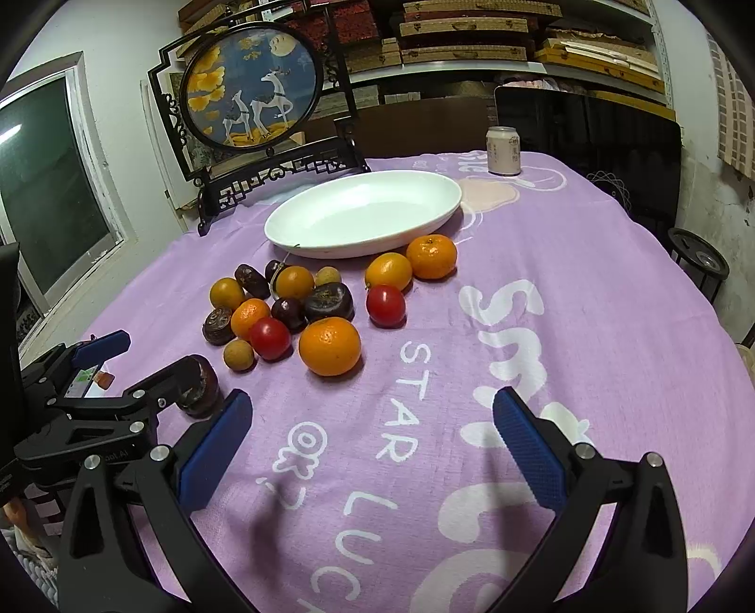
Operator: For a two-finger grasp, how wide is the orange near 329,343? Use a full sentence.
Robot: From the image, the width of the orange near 329,343 is estimated at 1.6 inches.
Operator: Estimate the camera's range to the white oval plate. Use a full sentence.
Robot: The white oval plate appears at a camera distance of 15.4 inches.
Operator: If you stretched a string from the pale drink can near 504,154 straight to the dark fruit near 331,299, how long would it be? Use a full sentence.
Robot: The distance from the pale drink can near 504,154 to the dark fruit near 331,299 is 17.0 inches.
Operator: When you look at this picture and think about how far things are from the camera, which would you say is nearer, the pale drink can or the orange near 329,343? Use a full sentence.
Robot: Of the orange near 329,343 and the pale drink can, the one nearer the lens is the orange.
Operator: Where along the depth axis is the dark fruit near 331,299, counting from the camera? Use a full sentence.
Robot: Looking through the camera, the dark fruit near 331,299 is about 9.0 inches away.
